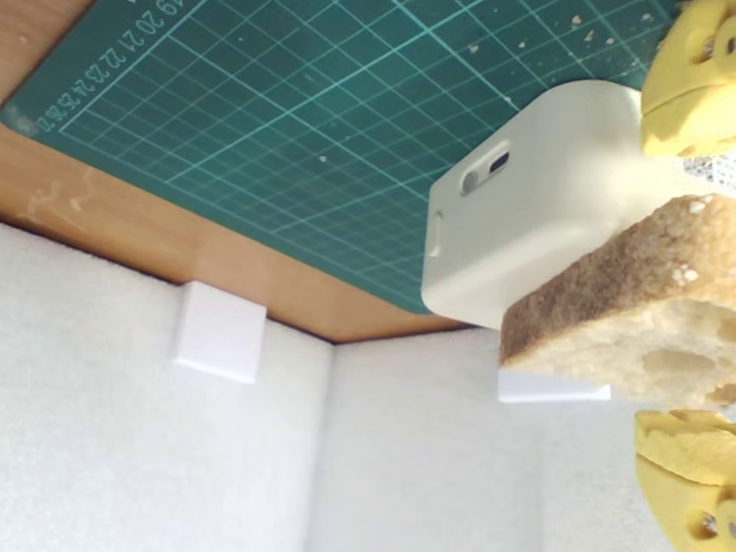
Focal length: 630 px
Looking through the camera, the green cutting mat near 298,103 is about 262 millimetres away.
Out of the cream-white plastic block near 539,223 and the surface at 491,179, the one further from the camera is the surface at 491,179.
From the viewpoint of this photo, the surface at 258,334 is 522 millimetres away.
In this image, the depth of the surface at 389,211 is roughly 343 millimetres.
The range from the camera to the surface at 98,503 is 421 millimetres.
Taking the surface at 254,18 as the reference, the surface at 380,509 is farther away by 284 millimetres.
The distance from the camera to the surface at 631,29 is 215 millimetres.
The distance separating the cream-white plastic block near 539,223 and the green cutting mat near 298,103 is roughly 107 millimetres.
